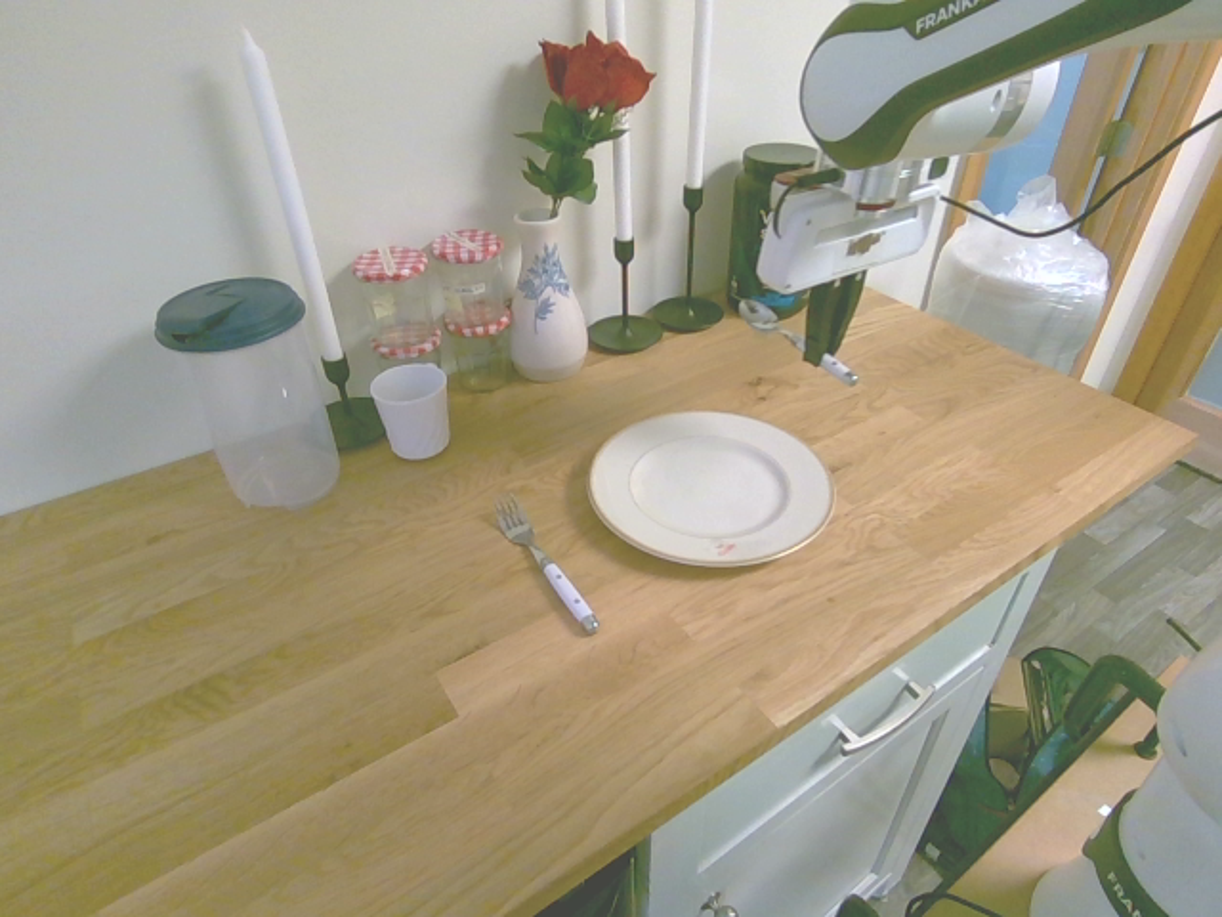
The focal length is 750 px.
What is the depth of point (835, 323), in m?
0.744
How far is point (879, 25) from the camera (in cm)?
47.3
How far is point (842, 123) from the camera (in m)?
0.505
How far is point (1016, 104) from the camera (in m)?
0.518
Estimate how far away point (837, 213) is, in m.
0.648
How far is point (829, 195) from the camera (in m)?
0.652
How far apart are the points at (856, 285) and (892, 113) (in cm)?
26.4
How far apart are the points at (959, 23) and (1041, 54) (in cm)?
5.2
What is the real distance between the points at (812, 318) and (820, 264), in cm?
8.5
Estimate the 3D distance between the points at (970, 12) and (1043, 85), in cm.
14.0
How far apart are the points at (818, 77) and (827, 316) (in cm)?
25.9
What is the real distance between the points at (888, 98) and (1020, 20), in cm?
8.7
